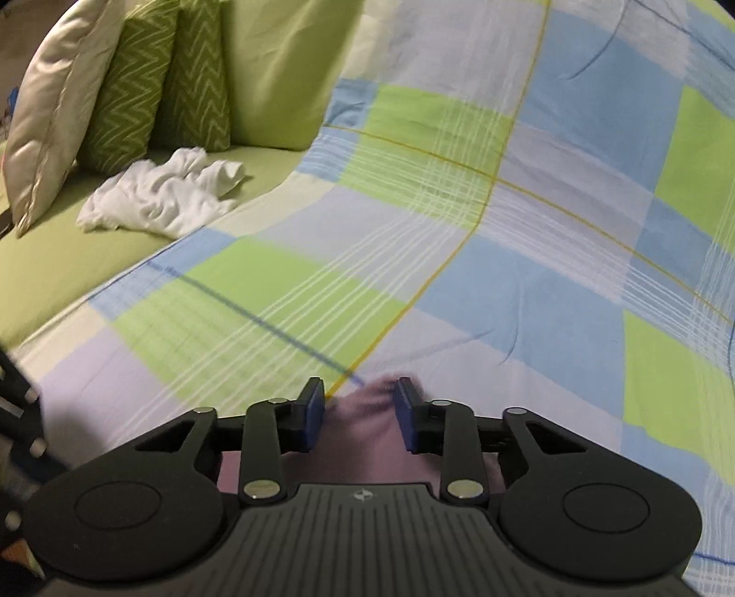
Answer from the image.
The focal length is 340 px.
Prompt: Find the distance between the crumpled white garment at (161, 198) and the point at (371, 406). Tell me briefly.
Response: Somewhere around 36.3 centimeters.

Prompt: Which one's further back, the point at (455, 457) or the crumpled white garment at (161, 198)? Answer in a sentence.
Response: That's the crumpled white garment at (161, 198).

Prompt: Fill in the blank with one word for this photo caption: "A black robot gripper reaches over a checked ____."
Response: Bedspread

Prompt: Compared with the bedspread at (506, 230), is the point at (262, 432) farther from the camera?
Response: no

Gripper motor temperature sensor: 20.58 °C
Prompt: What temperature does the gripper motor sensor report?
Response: 20.58 °C

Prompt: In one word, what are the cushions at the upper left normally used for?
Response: Comfort

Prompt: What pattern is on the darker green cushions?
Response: They have a zigzag pattern.

